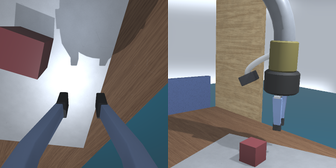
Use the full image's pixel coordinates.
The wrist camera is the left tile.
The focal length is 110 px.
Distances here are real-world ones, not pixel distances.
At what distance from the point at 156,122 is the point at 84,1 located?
4.842 feet

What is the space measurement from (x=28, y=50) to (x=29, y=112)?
136 mm

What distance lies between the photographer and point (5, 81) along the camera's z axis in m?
0.182

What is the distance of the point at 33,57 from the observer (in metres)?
0.121

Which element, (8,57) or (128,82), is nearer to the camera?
(8,57)

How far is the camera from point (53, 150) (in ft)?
0.885

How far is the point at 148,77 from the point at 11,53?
19.8 centimetres

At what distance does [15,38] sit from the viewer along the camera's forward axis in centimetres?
11.3

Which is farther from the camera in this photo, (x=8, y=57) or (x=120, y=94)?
(x=120, y=94)

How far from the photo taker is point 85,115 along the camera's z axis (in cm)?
21.9

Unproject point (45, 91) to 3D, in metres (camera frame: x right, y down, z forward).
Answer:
(-0.066, 0.013, 0.192)

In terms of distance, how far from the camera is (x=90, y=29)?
0.150m

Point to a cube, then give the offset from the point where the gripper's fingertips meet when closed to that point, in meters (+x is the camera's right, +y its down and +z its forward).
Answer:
(24, 51), offset (-0.061, -0.052, -0.007)

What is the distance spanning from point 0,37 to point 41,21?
0.055m

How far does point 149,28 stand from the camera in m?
0.154

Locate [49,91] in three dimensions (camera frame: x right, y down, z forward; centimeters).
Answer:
(-6.0, 1.3, 19.2)

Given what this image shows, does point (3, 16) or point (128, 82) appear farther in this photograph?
point (128, 82)

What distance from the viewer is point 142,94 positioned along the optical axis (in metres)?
0.203
